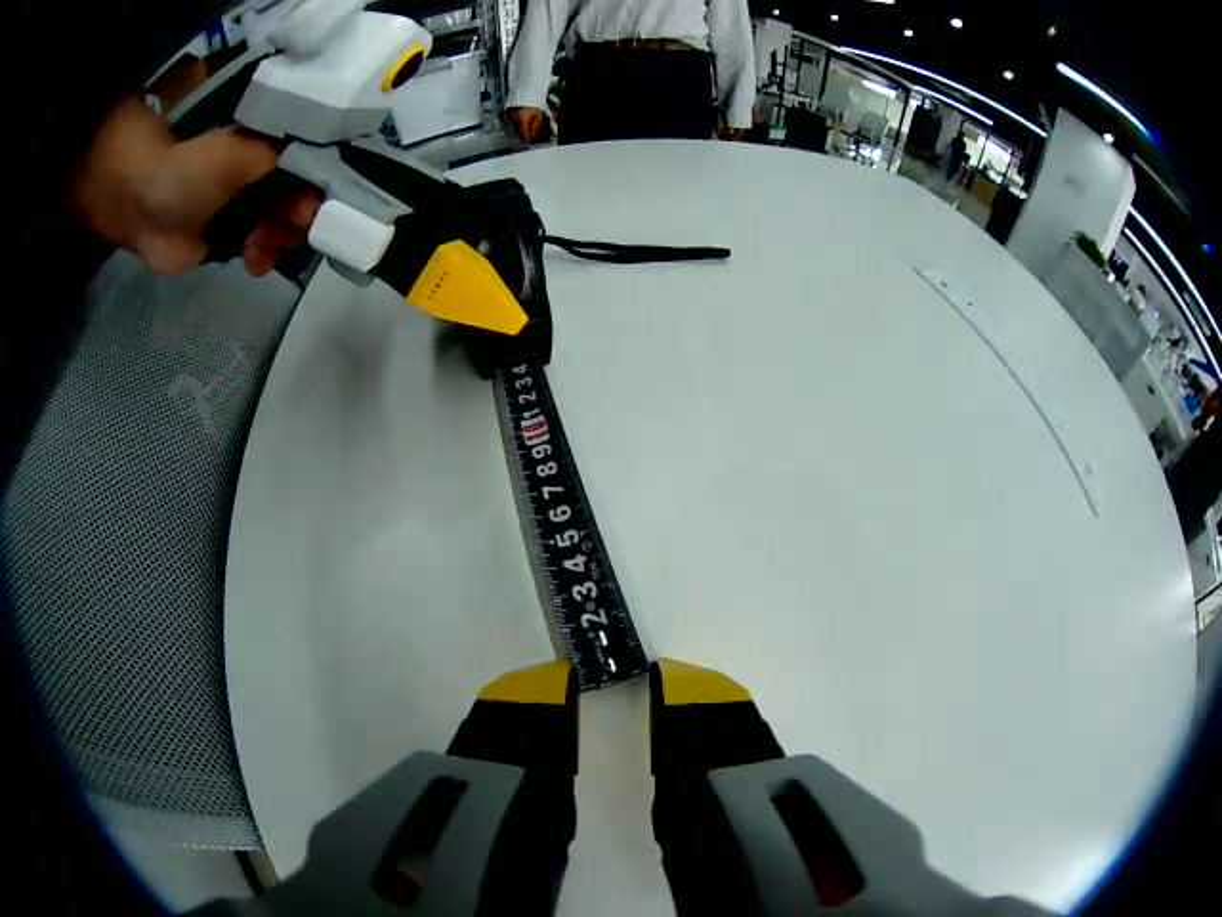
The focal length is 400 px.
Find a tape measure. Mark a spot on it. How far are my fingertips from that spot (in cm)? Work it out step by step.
Where the fingertips would meet: at (628, 657), depth ≈ 12.5 cm
Tape measure: at (592, 625), depth ≈ 11.9 cm
Ahead = object depth − fingertip depth = 11.9 − 12.5 = -0.6 cm
Right of the fingertips ≈ -1.1 cm
Down from the fingertips ≈ -1.4 cm
Straight-line distance = √(ahead² + right² + down²) = √((-0.6)² + (-1.1)² + (-1.4)²) = 1.9 cm
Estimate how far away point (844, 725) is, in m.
0.108
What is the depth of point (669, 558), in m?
0.144
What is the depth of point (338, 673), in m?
0.117
